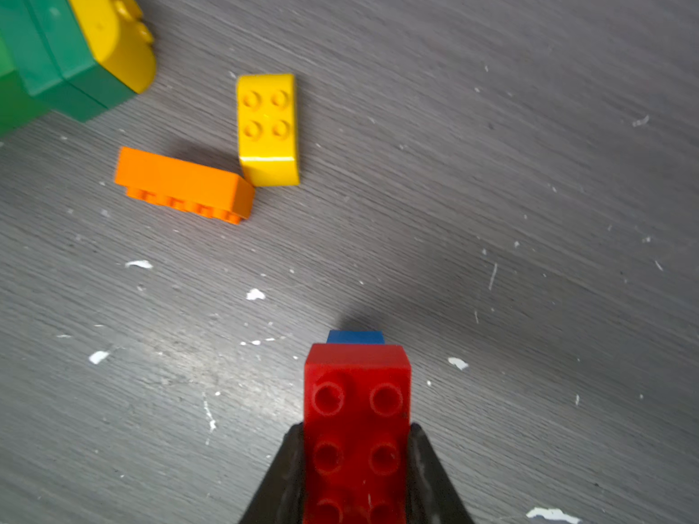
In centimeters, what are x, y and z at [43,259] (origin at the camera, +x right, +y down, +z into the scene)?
(-19.1, -0.2, 19.6)

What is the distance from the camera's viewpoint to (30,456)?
19.4 cm

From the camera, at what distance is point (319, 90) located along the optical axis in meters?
0.194

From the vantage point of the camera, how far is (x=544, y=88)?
19.1cm

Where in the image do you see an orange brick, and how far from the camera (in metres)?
(183, 185), 0.163 metres

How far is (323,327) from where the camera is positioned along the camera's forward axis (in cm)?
19.2

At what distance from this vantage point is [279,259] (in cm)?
19.3

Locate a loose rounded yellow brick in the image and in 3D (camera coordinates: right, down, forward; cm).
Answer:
(268, 128), at (-4.5, -7.0, 17.4)

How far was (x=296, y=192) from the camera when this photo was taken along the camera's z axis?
0.193 metres

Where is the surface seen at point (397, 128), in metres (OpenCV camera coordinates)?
(0.030, -0.079, 0.193)

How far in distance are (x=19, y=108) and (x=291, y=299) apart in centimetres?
18.7

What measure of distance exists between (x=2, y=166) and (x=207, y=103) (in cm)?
13.3

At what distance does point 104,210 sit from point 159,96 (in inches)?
2.96

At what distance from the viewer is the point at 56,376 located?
194 mm

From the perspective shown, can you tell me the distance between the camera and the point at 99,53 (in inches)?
6.41

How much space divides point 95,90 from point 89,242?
0.084 meters
